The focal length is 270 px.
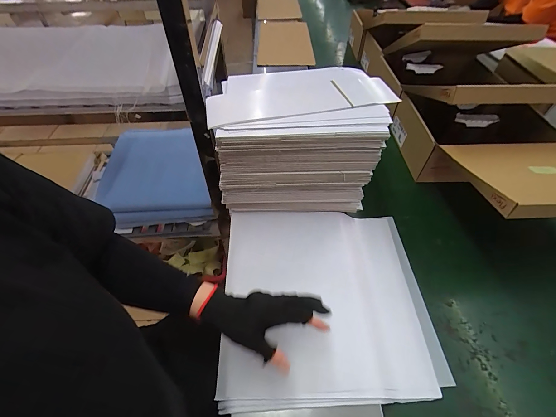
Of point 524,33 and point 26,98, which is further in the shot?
point 524,33

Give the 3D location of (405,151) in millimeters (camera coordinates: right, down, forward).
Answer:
(426, -190, 904)

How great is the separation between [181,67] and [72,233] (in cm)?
32.4

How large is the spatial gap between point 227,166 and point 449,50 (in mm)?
860

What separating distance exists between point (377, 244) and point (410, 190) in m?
0.212

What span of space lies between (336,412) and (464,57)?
44.52 inches

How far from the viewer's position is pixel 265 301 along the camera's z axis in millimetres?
410

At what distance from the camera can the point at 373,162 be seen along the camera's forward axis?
0.513m

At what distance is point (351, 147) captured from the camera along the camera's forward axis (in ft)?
1.583

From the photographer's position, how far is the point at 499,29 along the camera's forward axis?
77.2 cm

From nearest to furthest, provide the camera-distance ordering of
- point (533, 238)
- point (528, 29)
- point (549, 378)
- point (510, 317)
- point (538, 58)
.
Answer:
point (549, 378), point (510, 317), point (533, 238), point (528, 29), point (538, 58)

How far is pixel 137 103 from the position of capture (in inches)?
22.45

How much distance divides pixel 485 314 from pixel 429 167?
0.369 metres

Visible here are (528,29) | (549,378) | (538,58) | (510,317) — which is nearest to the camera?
(549,378)

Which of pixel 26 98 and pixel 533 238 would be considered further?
pixel 533 238

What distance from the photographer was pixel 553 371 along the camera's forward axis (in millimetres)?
469

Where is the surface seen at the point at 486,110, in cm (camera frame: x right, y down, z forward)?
(50.2, -23.7, 65.4)

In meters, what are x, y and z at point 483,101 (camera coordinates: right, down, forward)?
(0.474, -0.247, 0.626)

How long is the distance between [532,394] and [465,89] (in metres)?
0.589

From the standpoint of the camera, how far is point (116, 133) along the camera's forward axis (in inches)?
41.18

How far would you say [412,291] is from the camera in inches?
22.48

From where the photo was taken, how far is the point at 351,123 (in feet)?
1.556

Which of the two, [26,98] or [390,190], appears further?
[390,190]
